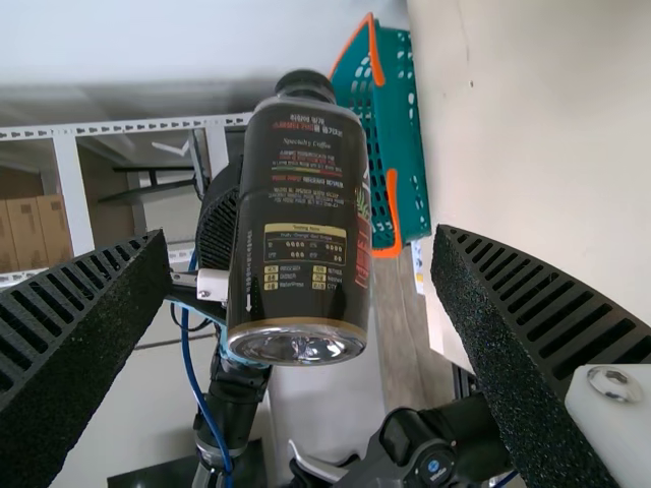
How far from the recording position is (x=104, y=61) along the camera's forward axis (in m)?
0.909

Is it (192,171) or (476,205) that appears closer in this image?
(476,205)

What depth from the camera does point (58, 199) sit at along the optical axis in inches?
41.09

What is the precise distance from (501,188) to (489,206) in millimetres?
31

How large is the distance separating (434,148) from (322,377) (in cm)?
249.4

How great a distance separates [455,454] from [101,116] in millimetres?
1362

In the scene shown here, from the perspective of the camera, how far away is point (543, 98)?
14.90 inches

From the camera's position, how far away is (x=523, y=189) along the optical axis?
42.1 cm

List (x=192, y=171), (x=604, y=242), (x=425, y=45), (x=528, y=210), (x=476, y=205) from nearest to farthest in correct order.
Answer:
(x=604, y=242)
(x=528, y=210)
(x=476, y=205)
(x=425, y=45)
(x=192, y=171)

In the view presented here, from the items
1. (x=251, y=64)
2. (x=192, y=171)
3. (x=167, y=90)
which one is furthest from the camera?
(x=192, y=171)

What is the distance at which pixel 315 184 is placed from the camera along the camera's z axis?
6.17 inches

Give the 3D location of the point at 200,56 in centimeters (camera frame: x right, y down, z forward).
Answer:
(-30.0, -44.8, 95.0)

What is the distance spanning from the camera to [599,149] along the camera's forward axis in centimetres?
33.3

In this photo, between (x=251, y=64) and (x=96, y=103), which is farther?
(x=96, y=103)

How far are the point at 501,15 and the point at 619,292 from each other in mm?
297

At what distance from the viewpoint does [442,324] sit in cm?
62.4

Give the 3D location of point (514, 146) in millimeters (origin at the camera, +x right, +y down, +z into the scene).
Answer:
(201, -103, 425)

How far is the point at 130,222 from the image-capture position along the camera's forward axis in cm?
144.2

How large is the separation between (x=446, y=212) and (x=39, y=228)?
3.382ft

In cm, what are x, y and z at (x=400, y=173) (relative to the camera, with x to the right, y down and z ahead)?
(11.0, -10.4, 59.3)

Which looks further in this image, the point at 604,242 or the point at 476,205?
the point at 476,205

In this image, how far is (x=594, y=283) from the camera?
356 millimetres

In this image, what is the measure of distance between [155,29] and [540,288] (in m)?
0.930
